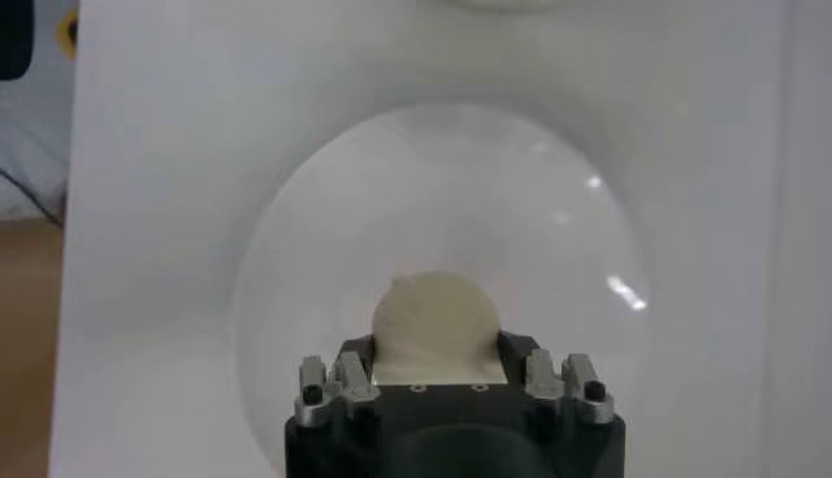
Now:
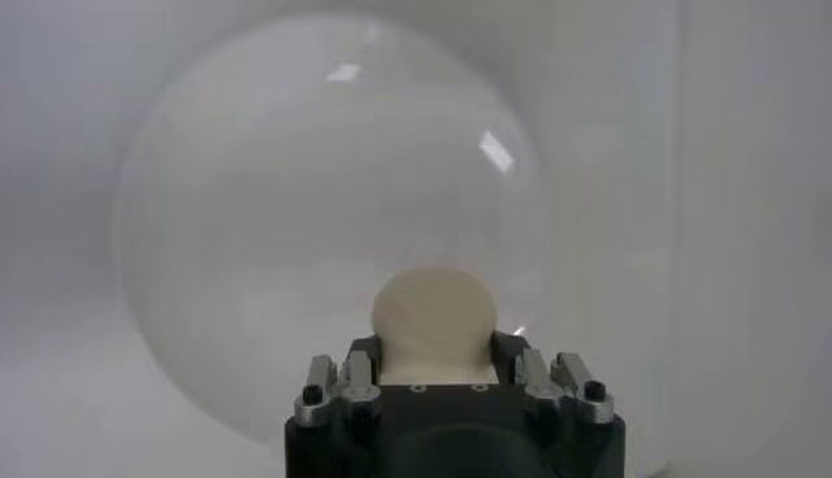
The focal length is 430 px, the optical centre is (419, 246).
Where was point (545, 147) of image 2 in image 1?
[641, 229]
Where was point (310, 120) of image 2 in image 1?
[417, 201]
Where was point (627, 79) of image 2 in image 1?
[725, 161]
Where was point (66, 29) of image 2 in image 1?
[201, 112]
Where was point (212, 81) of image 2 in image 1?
[333, 166]
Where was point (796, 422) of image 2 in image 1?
out of view
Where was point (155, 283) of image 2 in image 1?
[262, 364]
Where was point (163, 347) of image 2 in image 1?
[263, 428]
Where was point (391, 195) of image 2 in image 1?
[490, 277]
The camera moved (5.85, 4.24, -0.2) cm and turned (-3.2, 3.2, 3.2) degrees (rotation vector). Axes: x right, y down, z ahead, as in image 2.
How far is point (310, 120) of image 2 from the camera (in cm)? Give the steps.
Match in image 1: (417, 201)
Lens distortion: small
Corrected for the turn = (417, 201) rotated by (3.2, -3.2, -3.2) degrees = (390, 177)
Shift in x = 390 − 310 = 80 px
Pixels from centre = 390 − 419 = -29 px
Depth = (focal length × move right − pixels from centre × move ahead) / shift = (430 × 5.85 − (-29) × (-0.2)) / 80 = (2515.5 − 5.8) / 80 = 2509.7 / 80 = 31.4 cm
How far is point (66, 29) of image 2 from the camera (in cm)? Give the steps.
Match in image 1: (201, 112)
Lens distortion: small
Corrected for the turn = (201, 112) rotated by (3.2, -3.2, -3.2) degrees = (157, 94)
Shift in x = 157 − 66 = 91 px
Pixels from centre = 157 − 419 = -262 px
Depth = (focal length × move right − pixels from centre × move ahead) / shift = (430 × 5.85 − (-262) × (-0.2)) / 91 = (2515.5 − 52.4) / 91 = 2463.1 / 91 = 27.1 cm
